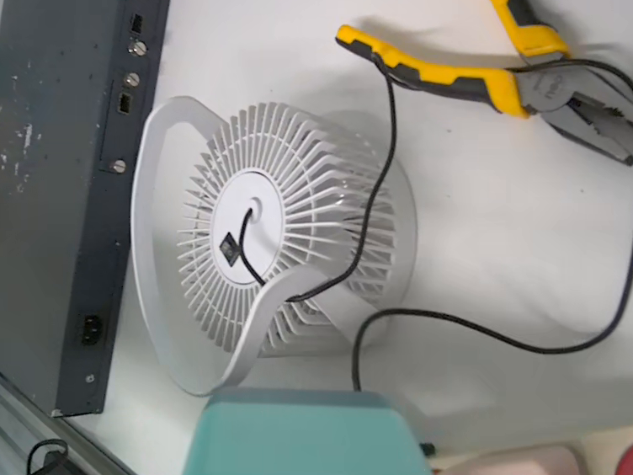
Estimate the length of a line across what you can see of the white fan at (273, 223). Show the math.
Physical size ≈ 12.0 cm
Endpoints: (273, 103), (273, 354)
Apparent size = 354 - 103 = 251 px
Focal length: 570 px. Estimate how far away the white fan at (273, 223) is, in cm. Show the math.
Distance from the camera = focal length × physical size / apparent size = 570 × 12.0 / 251 = 27.3 cm
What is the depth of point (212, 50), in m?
0.44
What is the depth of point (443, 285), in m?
0.29
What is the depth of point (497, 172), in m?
0.27
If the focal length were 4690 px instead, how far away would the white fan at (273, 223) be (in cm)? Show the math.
Distance from the camera = focal length × physical size / apparent size = 4690 × 12.0 / 251 = 224.2 cm
